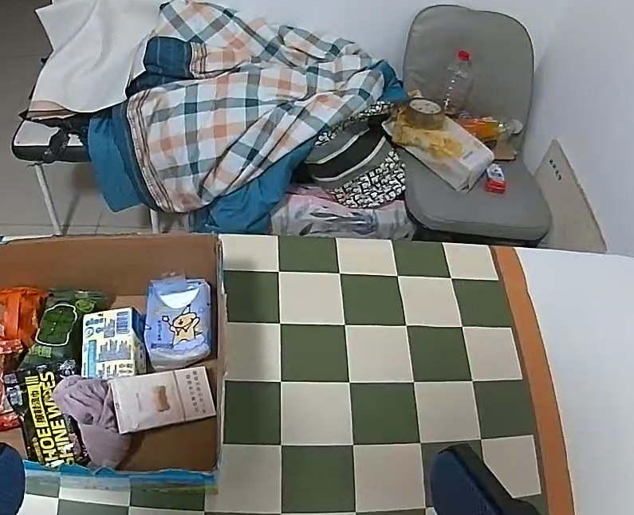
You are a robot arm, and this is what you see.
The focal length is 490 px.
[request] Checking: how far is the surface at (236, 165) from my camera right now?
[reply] 109.3 cm.
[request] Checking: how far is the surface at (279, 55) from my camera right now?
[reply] 118.6 cm.
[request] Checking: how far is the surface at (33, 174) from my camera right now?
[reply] 162.3 cm.
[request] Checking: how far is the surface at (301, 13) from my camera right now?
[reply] 118.0 cm.
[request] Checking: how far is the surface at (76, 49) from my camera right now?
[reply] 118.1 cm.
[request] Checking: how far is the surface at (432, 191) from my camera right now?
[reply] 119.3 cm.
